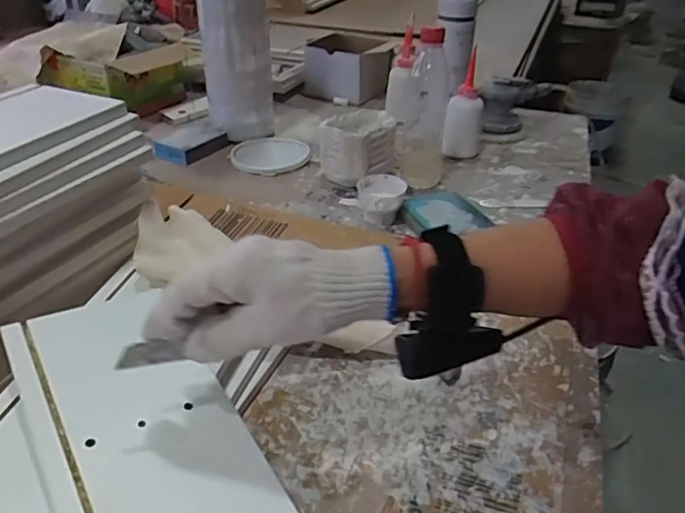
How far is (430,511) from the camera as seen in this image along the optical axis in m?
0.400

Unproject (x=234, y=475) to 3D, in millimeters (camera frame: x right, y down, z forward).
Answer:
(-68, 137, 352)

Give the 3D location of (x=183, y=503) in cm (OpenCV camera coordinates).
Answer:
(-9.4, 14.6, 33.1)

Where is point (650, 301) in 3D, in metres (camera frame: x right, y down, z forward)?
(0.174, 0.025, 0.317)

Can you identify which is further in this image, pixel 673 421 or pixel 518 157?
pixel 673 421

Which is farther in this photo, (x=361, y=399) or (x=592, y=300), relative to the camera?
(x=361, y=399)

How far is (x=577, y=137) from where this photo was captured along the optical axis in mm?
1003

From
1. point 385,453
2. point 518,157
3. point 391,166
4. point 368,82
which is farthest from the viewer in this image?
point 368,82

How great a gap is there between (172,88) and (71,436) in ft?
2.800

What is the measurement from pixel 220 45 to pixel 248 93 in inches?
3.62

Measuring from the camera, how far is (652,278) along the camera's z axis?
31.3 centimetres

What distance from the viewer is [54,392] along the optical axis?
0.378m

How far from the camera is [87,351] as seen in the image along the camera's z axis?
1.336 feet

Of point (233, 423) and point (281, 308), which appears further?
point (233, 423)

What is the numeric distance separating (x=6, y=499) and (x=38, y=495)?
0.019 m

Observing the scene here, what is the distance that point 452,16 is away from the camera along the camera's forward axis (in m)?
0.894

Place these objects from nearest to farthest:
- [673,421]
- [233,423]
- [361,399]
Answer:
[233,423], [361,399], [673,421]

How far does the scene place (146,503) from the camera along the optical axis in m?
0.328

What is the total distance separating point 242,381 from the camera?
18.22 inches

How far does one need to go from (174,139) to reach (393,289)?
26.19 inches

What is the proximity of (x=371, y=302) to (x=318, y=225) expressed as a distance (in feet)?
1.248

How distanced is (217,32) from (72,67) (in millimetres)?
282

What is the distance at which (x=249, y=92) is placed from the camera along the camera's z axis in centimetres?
93.2
